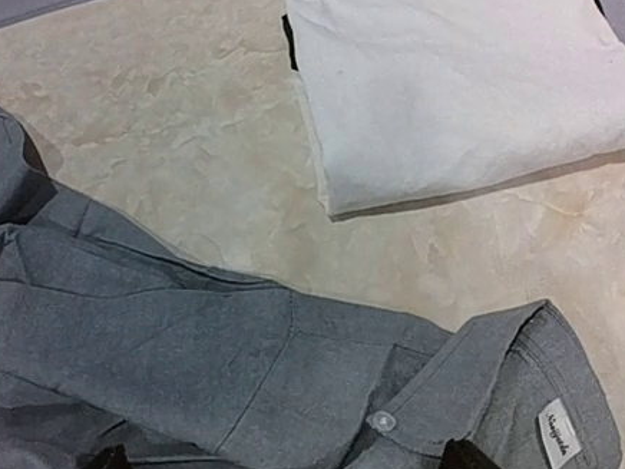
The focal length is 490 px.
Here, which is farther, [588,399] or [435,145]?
[435,145]

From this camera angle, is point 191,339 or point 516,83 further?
point 516,83

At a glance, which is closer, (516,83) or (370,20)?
(516,83)

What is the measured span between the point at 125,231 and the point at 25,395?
0.13m

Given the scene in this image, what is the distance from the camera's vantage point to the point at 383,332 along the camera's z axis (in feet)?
0.93

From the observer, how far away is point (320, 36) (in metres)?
0.33

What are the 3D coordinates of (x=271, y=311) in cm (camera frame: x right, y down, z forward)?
(-2.4, 4.7, 29.1)

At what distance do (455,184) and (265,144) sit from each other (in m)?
0.14

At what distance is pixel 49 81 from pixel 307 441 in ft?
1.24

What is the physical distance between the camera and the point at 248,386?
0.26m

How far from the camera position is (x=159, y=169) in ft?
1.13

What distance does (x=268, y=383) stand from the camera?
258 mm

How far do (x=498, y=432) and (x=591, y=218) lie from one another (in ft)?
0.58

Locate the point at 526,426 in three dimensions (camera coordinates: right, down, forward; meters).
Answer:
(0.111, 0.098, 0.222)

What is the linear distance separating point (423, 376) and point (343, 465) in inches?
2.50

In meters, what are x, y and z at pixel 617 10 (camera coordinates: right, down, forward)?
(0.317, -0.225, 0.401)

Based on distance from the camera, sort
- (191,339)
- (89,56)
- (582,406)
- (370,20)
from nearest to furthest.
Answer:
(582,406), (191,339), (370,20), (89,56)

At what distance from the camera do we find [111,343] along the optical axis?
26.7 centimetres

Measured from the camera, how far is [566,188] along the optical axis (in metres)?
0.32

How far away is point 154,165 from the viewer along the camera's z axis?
1.135 feet

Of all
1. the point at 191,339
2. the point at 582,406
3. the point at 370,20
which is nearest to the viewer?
the point at 582,406

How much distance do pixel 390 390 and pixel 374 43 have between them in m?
0.23

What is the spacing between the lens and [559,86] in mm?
310
